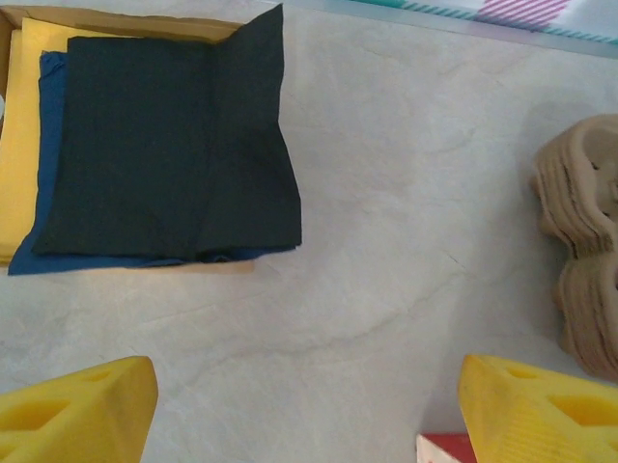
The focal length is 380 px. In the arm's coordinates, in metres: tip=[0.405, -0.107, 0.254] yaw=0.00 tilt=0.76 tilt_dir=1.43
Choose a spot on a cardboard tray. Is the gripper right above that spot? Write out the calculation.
Cardboard tray: at (210, 31)
Spot straight below the gripper: (267, 356)
Offset right in the picture: about -0.057 m
Offset up in the picture: about 0.268 m
Picture right, in the arm's axes = (cos(yaw), sin(yaw)) = (cos(0.00), sin(0.00)) = (1.000, 0.000)
Picture up, in the arm's axes = (-sin(yaw), cos(yaw)) = (0.000, 1.000)
Move = offset right * picture right + offset up * picture up = -0.057 * (1.000, 0.000) + 0.268 * (0.000, 1.000) = (-0.057, 0.268) m
Goal = tip + move = (0.405, -0.107) + (-0.057, 0.268) = (0.348, 0.161) m
Distance to move = sqrt((-0.057)^2 + 0.268^2) = 0.274 m
Lined up (within 0.02 m)? 0.274 >= 0.02, so no
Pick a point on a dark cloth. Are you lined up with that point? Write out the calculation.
Dark cloth: at (175, 168)
Spot straight below the gripper: (267, 356)
Offset right in the picture: about -0.078 m
Offset up in the picture: about 0.143 m
Picture right, in the arm's axes = (cos(yaw), sin(yaw)) = (cos(0.00), sin(0.00)) = (1.000, 0.000)
Picture up, in the arm's axes = (-sin(yaw), cos(yaw)) = (0.000, 1.000)
Move = offset right * picture right + offset up * picture up = -0.078 * (1.000, 0.000) + 0.143 * (0.000, 1.000) = (-0.078, 0.143) m
Goal = tip + move = (0.405, -0.107) + (-0.078, 0.143) = (0.327, 0.036) m
Distance to move = sqrt((-0.078)^2 + 0.143^2) = 0.163 m
Lined up (within 0.02 m)? 0.163 >= 0.02, so no
